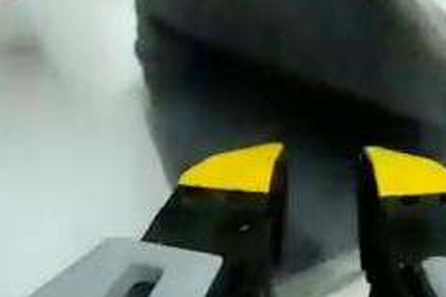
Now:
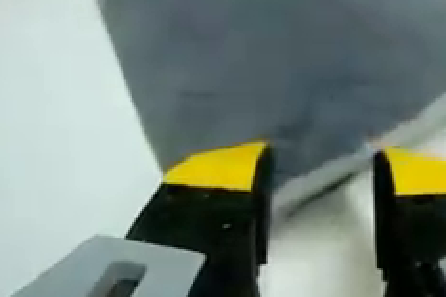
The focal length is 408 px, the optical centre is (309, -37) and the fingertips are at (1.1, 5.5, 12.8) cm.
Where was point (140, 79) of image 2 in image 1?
[168, 149]
